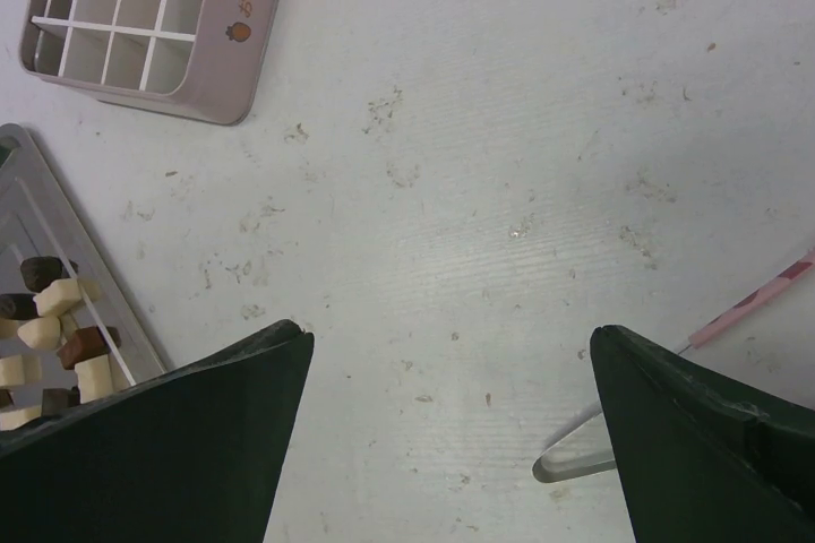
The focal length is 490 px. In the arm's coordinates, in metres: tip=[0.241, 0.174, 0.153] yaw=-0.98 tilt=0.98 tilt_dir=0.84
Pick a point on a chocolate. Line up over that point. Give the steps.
Chocolate: at (43, 268)
Where the gripper would land: (539, 315)
Error right in the image ≈ -0.426 m
Error up in the image ≈ 0.036 m
Image right, in the arm's axes = (cos(yaw), sin(yaw)) = (cos(-0.98), sin(-0.98)) = (0.557, -0.830)
Image up, in the arm's axes = (-sin(yaw), cos(yaw)) = (0.830, 0.557)
Move = error right × image right + error up × image up = -0.426 × (0.557, -0.830) + 0.036 × (0.830, 0.557) = (-0.207, 0.374) m
Goal = tip + move = (0.241, 0.174) + (-0.207, 0.374) = (0.034, 0.548) m
Length of the move = √((-0.207)² + 0.374²) = 0.427 m
Lined up to begin with (within 0.02 m)? 0.427 ≥ 0.02, so no
